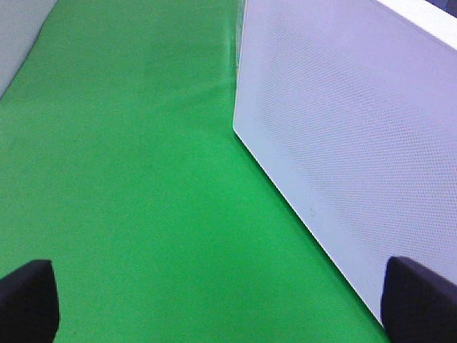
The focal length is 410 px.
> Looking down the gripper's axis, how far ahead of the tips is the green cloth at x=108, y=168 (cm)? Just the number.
36.9
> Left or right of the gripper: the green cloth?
left
